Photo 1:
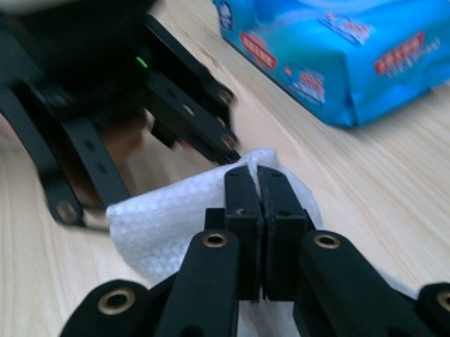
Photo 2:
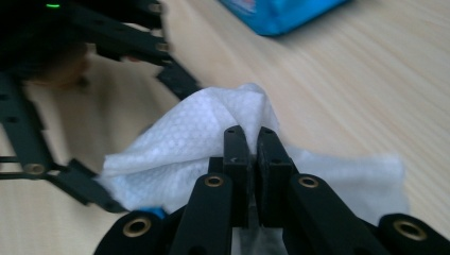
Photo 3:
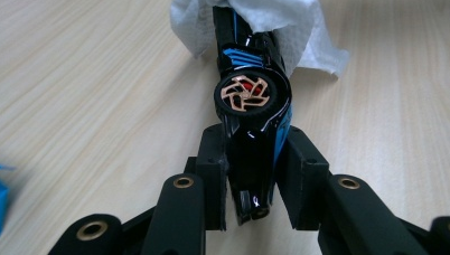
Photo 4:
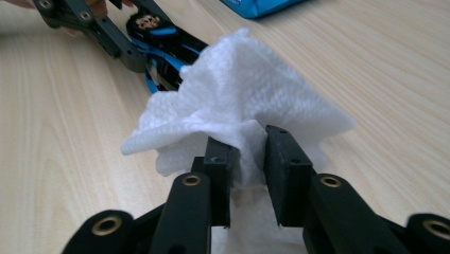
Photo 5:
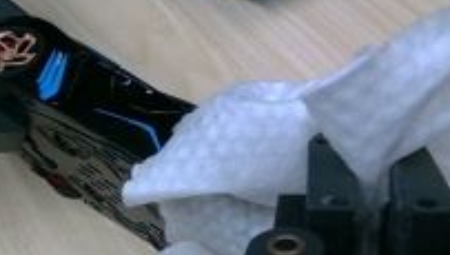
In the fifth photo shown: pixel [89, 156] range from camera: 15.0 centimetres.
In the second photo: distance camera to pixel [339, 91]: 16.6 centimetres.
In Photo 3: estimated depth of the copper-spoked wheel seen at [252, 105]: 7.0 centimetres.
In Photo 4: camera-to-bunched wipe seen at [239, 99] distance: 8.9 centimetres.
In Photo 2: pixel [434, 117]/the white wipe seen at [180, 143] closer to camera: The white wipe seen at [180, 143].
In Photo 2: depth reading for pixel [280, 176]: 7.1 centimetres.
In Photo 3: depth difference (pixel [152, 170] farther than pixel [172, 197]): 7.8 centimetres.
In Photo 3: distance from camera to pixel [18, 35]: 23.9 centimetres.
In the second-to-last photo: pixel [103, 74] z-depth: 22.7 centimetres.
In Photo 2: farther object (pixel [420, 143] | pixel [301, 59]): Pixel [301, 59].
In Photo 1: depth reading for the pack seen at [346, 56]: 19.7 centimetres.
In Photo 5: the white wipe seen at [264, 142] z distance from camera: 10.3 centimetres.
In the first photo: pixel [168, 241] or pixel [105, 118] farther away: Pixel [105, 118].
